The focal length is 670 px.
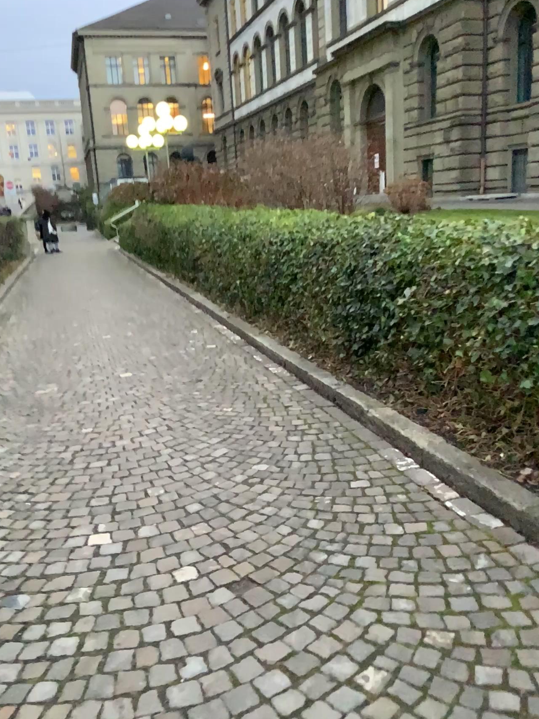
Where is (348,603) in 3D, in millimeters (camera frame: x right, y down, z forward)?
(280, 863, 2357)

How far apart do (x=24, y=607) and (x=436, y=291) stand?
2.79 meters

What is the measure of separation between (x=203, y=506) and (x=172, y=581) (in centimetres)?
65

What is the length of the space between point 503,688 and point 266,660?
0.70 m

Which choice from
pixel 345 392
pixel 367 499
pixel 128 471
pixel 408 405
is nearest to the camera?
pixel 367 499

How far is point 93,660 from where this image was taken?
2177 mm

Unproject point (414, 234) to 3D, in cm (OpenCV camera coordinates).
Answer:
(101, -86, 460)

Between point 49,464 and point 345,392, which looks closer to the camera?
point 49,464

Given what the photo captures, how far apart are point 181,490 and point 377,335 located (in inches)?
77.8

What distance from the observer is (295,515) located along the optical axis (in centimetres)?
307

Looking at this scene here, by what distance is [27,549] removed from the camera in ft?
9.63

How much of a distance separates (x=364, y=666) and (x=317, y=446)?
193cm

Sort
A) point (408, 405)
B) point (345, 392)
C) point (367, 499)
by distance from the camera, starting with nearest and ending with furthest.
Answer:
point (367, 499)
point (408, 405)
point (345, 392)

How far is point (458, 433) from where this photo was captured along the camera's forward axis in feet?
12.2

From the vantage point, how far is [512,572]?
97.5 inches

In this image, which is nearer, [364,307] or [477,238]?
[477,238]

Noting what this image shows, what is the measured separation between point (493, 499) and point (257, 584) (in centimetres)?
119

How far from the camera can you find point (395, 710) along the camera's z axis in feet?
6.07

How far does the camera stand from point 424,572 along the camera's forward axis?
8.28 ft

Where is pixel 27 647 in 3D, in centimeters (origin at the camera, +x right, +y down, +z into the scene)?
(-82, 98, 227)

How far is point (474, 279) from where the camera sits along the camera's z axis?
3654mm

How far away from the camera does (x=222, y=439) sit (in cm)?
410
